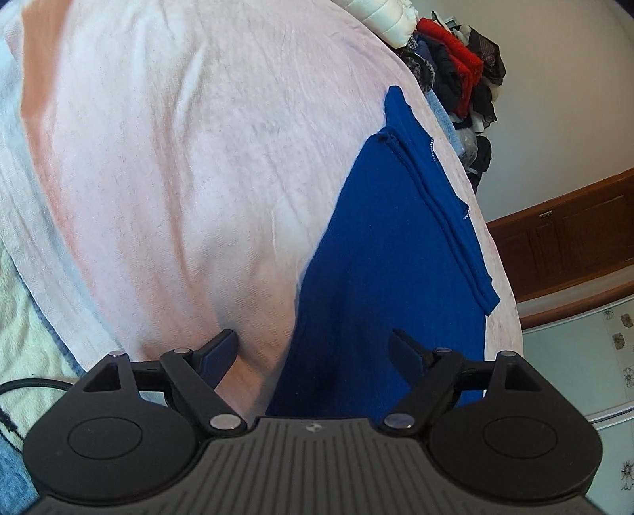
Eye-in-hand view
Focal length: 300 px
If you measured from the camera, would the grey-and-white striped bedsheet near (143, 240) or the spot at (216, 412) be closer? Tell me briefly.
No grey-and-white striped bedsheet in view, so I can't say.
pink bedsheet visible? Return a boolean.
true
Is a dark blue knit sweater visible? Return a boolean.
true
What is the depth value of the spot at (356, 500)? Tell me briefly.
38 mm from the camera.
